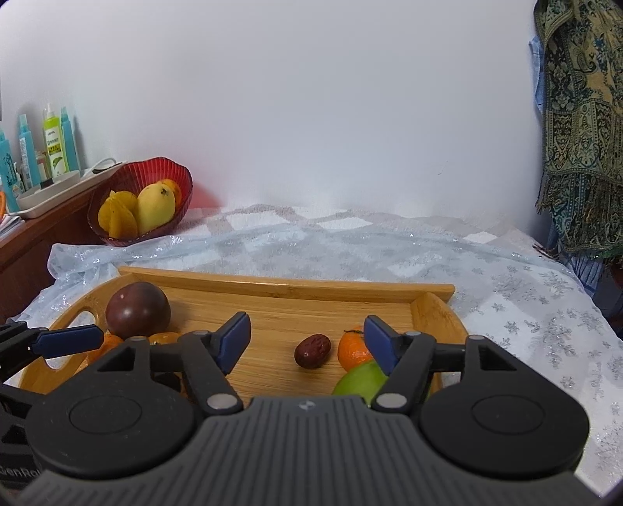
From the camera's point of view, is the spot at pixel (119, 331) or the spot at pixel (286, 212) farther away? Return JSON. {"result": "spot at pixel (286, 212)"}
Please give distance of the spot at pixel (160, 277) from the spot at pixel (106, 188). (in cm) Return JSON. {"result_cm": 34.3}
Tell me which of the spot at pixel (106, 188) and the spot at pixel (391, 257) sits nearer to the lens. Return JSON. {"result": "spot at pixel (391, 257)"}
